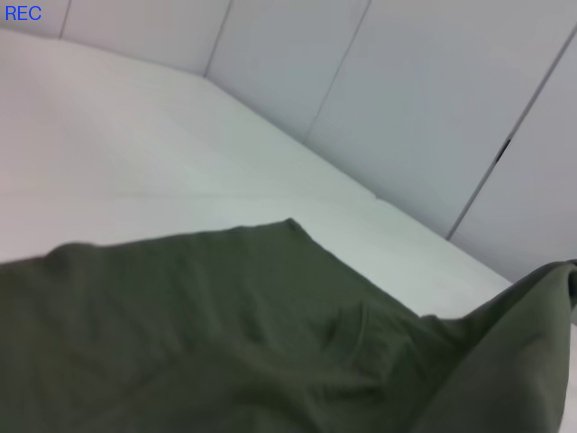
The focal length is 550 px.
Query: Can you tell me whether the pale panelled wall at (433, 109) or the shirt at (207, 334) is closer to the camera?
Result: the shirt
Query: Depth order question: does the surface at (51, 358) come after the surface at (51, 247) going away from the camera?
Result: no
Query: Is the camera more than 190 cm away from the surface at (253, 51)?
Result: no
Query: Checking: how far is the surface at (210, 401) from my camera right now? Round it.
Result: 36 cm
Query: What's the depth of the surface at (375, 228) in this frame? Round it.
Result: 90 cm
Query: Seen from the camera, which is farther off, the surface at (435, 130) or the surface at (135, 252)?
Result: the surface at (435, 130)
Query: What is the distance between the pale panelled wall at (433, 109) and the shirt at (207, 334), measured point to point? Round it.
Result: 78 cm
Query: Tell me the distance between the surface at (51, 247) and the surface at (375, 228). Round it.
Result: 56 cm
